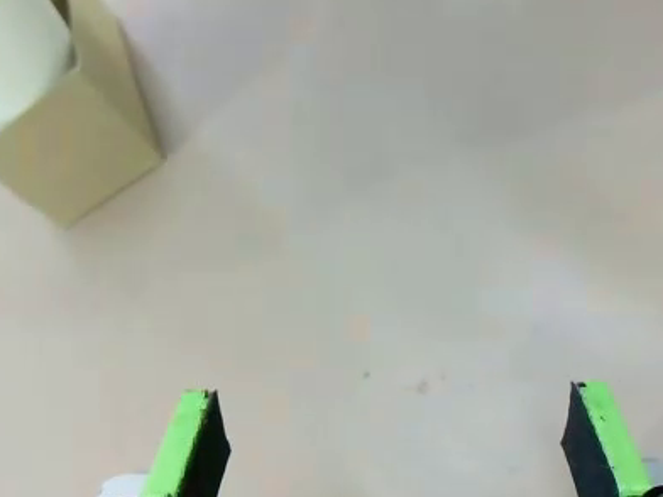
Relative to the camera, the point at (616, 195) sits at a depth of 27.6 centimeters.
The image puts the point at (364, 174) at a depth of 32.3 centimeters.
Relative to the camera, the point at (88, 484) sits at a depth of 29.5 centimeters.
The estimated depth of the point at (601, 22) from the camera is 32.2 centimeters.
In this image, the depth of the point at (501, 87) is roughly 32.2 centimeters.
